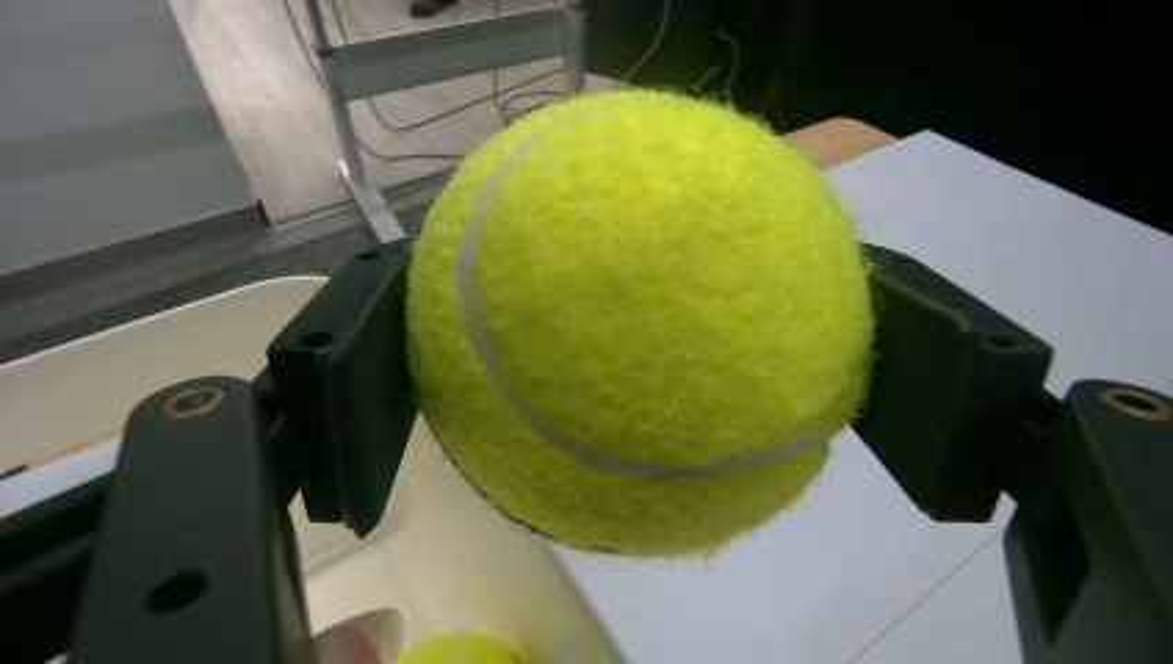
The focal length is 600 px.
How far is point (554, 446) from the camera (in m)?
0.081
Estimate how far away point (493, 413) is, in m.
0.083
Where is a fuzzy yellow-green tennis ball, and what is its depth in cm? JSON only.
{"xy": [640, 305], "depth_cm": 7.7}
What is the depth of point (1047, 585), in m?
0.070
